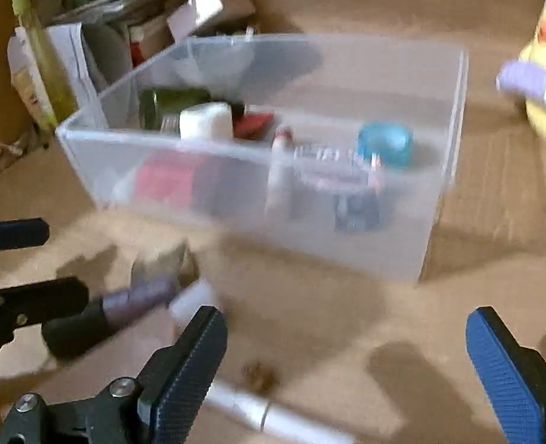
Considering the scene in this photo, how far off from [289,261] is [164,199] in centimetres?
9.1

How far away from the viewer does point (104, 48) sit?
1.094 feet

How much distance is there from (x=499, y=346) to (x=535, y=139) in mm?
252

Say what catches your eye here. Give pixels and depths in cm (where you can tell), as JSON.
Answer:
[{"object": "dark purple bottle", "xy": [113, 310], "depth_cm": 18.4}, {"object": "white pen", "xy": [286, 418], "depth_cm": 13.7}, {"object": "clear plastic bin", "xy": [256, 211]}, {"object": "blue cap", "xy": [386, 143], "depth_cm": 24.1}]

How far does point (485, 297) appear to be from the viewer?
163 mm

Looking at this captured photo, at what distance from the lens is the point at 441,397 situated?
135 mm

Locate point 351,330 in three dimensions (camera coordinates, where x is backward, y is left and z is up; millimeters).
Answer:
(-170, -37, -53)

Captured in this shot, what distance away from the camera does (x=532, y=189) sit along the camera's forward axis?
0.207 metres

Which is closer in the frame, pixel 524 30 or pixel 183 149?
pixel 183 149

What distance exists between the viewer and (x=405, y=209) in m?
0.144

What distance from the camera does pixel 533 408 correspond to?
0.055 metres

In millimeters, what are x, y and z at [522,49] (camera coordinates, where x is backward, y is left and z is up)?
(-277, -243, 179)

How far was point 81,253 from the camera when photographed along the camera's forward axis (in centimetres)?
25.1

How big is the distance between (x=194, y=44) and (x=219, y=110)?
0.111 metres

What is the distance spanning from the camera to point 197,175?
0.632 ft

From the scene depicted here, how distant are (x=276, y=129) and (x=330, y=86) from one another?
0.059 metres

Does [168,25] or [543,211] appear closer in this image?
[543,211]

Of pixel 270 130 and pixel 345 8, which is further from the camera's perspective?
pixel 345 8
